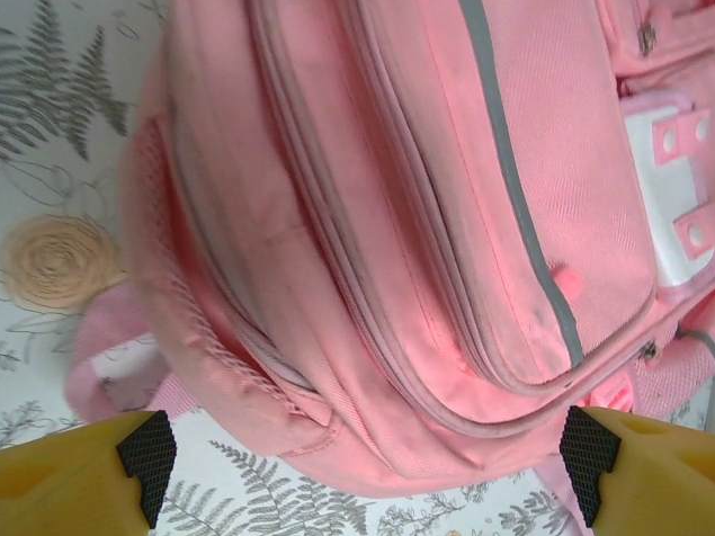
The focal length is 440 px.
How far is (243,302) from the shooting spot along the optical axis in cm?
15.1

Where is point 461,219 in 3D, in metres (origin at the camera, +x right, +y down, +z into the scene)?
(0.035, -0.017, 0.149)

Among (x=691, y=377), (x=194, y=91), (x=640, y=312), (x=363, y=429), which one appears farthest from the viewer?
(x=691, y=377)

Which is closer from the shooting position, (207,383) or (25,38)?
(207,383)

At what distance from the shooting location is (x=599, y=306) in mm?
210

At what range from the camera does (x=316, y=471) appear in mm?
183

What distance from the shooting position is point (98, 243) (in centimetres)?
18.7

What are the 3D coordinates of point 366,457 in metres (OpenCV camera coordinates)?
(0.004, 0.077, 0.176)

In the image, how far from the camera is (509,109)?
190 mm

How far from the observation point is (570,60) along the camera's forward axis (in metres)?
0.205

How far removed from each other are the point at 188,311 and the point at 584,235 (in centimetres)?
18.1

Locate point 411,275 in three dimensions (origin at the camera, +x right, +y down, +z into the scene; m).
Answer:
(0.019, 0.003, 0.154)

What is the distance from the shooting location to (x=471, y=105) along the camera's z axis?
0.156 metres

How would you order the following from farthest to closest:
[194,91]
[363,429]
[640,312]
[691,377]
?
[691,377], [640,312], [363,429], [194,91]

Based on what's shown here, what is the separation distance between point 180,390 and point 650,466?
17.4 cm

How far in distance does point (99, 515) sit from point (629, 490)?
8.7 centimetres

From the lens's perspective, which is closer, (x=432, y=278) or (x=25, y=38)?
(x=432, y=278)

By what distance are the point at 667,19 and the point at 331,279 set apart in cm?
26.6

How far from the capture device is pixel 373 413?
0.523 feet

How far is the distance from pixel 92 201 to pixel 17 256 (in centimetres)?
3.5

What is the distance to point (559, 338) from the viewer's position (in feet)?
0.612

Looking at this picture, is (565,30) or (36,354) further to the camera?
(565,30)

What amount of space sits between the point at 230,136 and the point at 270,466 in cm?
15.6
